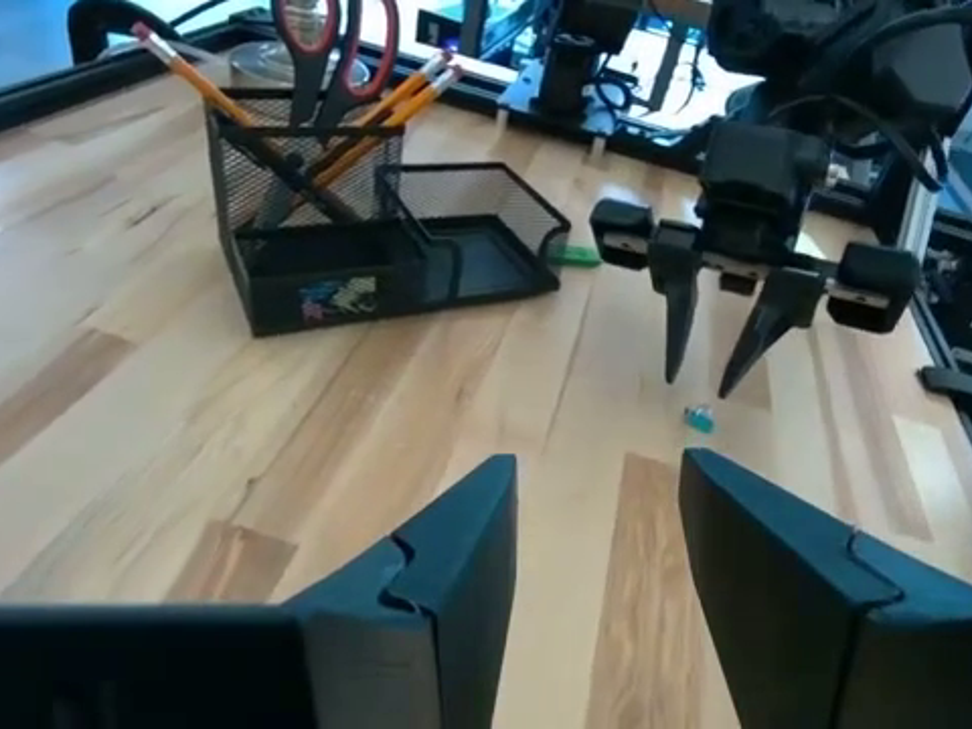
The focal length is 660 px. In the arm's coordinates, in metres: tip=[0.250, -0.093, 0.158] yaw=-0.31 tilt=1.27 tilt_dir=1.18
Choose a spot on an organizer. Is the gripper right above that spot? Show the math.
Organizer: pixel (347, 246)
Where the gripper would land: below the picture
Offset right in the picture ~ -0.102 m
Offset up in the picture ~ 0.305 m
Picture right, in the arm's axes = (cos(yaw), sin(yaw)) = (cos(-0.31), sin(-0.31)) = (0.952, -0.305)
Picture up, in the arm's axes = (-sin(yaw), cos(yaw)) = (0.305, 0.952)
Move = offset right * picture right + offset up * picture up = -0.102 * (0.952, -0.305) + 0.305 * (0.305, 0.952) = (-0.004, 0.321) m
Target = tip + move = (0.250, -0.093) + (-0.004, 0.321) = (0.246, 0.228) m
Distance to move = sqrt((-0.004)**2 + 0.321**2) = 0.321 m
Lined up (within 0.02 m)? 0.321 >= 0.02, so no
